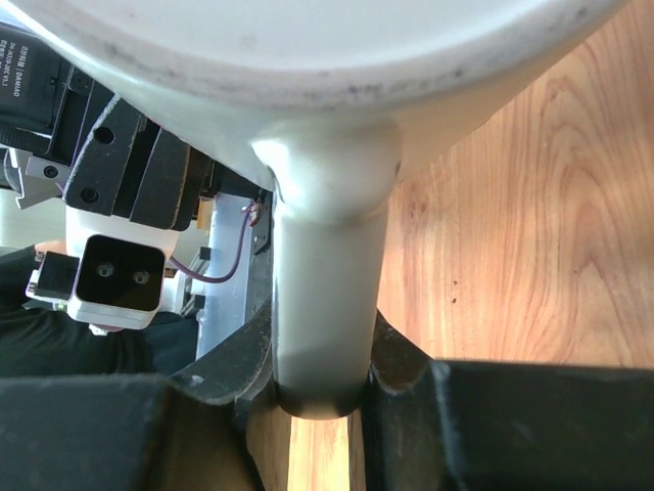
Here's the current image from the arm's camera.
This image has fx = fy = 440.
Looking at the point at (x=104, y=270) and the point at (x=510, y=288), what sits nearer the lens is the point at (x=510, y=288).
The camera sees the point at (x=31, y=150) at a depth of 20.9 cm.
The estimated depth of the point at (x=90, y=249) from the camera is 21.7 cm.
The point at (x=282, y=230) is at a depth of 6.3 cm.
